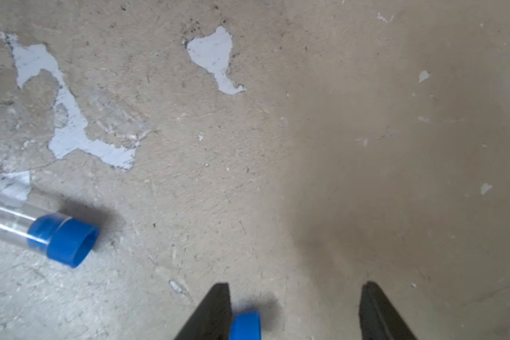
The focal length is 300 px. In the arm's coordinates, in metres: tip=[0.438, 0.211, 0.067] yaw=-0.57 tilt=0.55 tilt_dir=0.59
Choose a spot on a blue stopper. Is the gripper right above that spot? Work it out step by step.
Blue stopper: pixel (244, 338)
Spot straight below the gripper: (270, 246)
Offset right in the picture ≈ -0.013 m
Offset up in the picture ≈ -0.031 m
Picture right, in the arm's axes = (cos(yaw), sin(yaw)) = (cos(-0.57), sin(-0.57)) = (0.842, -0.540)
Picture up, in the arm's axes = (-sin(yaw), cos(yaw)) = (0.540, 0.842)
Move = offset right × picture right + offset up × picture up = -0.013 × (0.842, -0.540) + (-0.031) × (0.540, 0.842) = (-0.028, -0.019) m
Target = tip + move = (0.438, 0.211) + (-0.028, -0.019) = (0.410, 0.192) m
Length of the move = √((-0.028)² + (-0.019)²) = 0.034 m
Lined up (within 0.02 m)? 0.034 ≥ 0.02, so no
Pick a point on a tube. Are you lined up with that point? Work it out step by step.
Tube: pixel (12, 226)
Spot straight below the gripper: (270, 246)
Offset right in the picture ≈ -0.107 m
Offset up in the picture ≈ 0.016 m
Picture right, in the arm's axes = (cos(yaw), sin(yaw)) = (cos(-0.57), sin(-0.57)) = (0.842, -0.540)
Picture up, in the arm's axes = (-sin(yaw), cos(yaw)) = (0.540, 0.842)
Move = offset right × picture right + offset up × picture up = -0.107 × (0.842, -0.540) + 0.016 × (0.540, 0.842) = (-0.081, 0.071) m
Target = tip + move = (0.438, 0.211) + (-0.081, 0.071) = (0.357, 0.282) m
Length of the move = √((-0.081)² + 0.071²) = 0.108 m
Lined up (within 0.02 m)? 0.108 ≥ 0.02, so no
